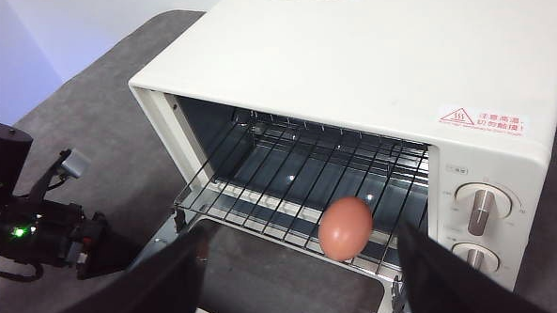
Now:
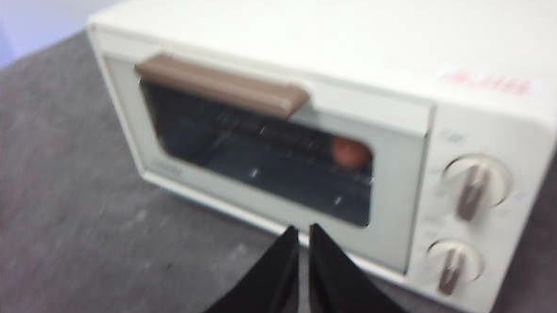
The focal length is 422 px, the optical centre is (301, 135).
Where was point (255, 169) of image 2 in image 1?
[292, 176]
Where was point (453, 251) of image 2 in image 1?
[473, 251]
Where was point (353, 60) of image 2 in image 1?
[365, 104]
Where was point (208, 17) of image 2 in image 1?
[232, 64]
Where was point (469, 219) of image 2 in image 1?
[480, 234]
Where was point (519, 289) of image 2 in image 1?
[540, 265]
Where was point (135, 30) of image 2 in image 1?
[173, 88]
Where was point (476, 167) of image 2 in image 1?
[481, 192]
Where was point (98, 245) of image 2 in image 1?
hidden
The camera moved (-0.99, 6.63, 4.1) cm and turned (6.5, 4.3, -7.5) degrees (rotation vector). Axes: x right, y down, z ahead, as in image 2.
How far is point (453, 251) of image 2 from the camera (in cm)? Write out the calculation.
Match in image 1: (473, 251)
Lens distortion: small
With the camera's turn undone = (473, 251) rotated by (-6.5, -4.3, 7.5) degrees = (424, 321)
Disparity in y = 321 - 251 = 70 px
Pixels from centre = 321 - 135 = 186 px
Depth = (focal length × move down - pixels from centre × move ahead) / disparity = (422 × 6.63 - 186 × 4.1) / 70 = (2797.86 - 762.6) / 70 = 2035.26 / 70 = 29.1 cm
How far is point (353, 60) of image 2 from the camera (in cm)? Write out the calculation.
Match in image 1: (365, 104)
Lens distortion: small
With the camera's turn undone = (365, 104) rotated by (-6.5, -4.3, 7.5) degrees = (333, 158)
Disparity in y = 158 - 60 = 98 px
Pixels from centre = 158 - 135 = 23 px
Depth = (focal length × move down - pixels from centre × move ahead) / disparity = (422 × 6.63 - 23 × 4.1) / 98 = (2797.86 - 94.3) / 98 = 2703.56 / 98 = 27.6 cm
